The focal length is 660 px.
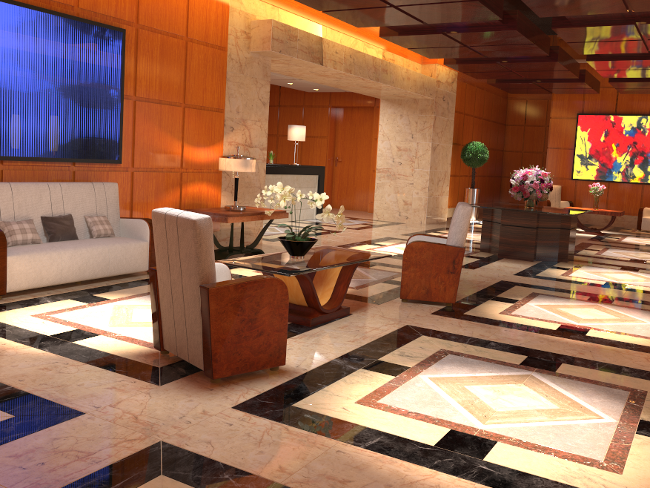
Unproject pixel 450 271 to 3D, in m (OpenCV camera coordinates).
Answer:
(1.16, 0.25, 6.12)

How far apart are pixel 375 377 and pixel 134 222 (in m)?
3.75

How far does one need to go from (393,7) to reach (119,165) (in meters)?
3.96

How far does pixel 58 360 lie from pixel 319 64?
705 cm

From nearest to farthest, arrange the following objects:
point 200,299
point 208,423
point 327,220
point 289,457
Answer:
point 289,457 < point 208,423 < point 200,299 < point 327,220

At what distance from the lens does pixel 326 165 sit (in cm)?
1719

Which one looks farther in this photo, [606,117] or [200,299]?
[606,117]

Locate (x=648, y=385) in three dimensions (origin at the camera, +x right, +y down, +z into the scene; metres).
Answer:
(2.06, 0.90, 4.23)

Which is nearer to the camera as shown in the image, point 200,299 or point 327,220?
point 200,299

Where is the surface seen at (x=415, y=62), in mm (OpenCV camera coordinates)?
(1937, -3881, 13918)

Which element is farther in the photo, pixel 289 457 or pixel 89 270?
pixel 89 270

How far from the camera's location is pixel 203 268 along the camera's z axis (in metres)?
3.69

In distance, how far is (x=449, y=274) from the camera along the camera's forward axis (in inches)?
241

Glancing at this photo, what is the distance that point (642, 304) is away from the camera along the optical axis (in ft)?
22.5

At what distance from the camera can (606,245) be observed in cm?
1226

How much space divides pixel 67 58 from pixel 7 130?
0.99 metres

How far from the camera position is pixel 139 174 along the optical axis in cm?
752

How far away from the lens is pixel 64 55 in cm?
640

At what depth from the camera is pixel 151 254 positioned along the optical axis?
680 centimetres

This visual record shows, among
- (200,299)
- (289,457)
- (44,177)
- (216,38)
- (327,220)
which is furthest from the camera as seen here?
(216,38)

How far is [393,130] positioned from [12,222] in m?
10.2

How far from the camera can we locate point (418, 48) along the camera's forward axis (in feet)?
36.5

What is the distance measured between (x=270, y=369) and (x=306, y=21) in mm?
7435
